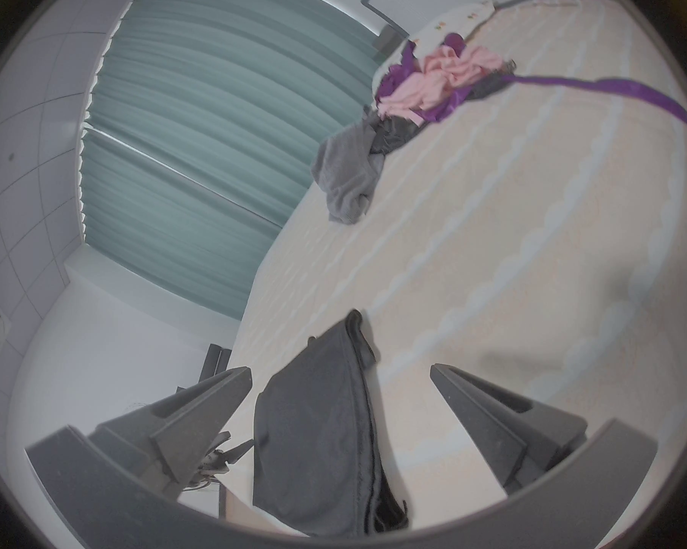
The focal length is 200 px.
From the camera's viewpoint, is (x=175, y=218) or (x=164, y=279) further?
(x=164, y=279)

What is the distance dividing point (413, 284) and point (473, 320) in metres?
0.073

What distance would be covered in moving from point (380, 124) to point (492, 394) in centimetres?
49.7

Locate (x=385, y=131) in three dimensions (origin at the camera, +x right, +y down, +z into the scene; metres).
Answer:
(0.093, -0.308, 0.364)

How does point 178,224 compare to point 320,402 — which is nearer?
point 320,402

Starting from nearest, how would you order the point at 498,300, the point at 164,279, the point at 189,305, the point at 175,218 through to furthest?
the point at 498,300, the point at 175,218, the point at 164,279, the point at 189,305

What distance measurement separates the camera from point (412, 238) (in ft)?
0.723

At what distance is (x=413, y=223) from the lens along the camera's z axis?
0.229 meters

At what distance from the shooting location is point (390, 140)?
1.178 feet

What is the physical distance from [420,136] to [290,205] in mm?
1454

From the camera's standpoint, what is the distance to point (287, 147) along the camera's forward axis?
1.281 metres

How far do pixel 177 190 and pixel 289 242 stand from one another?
4.699ft

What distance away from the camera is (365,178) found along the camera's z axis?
36.2 cm

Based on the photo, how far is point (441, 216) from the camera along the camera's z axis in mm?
195

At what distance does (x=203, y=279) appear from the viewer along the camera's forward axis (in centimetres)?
198.4

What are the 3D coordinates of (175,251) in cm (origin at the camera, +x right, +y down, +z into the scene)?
(-180.4, -24.9, 169.3)

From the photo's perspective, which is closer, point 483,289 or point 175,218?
point 483,289

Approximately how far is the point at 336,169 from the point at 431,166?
0.591 feet

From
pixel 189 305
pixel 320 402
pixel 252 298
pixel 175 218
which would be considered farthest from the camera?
pixel 189 305

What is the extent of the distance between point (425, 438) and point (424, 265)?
150 millimetres

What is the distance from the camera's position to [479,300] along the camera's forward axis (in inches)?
5.10

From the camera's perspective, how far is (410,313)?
179 millimetres

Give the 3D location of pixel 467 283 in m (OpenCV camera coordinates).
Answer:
(0.100, 0.007, 0.144)
